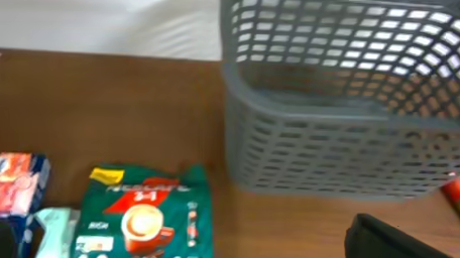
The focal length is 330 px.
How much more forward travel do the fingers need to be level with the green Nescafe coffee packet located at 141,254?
about 250 mm
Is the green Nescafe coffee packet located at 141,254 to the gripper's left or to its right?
left
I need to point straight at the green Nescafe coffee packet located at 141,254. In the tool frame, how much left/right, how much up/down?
64 mm left / 294 mm down
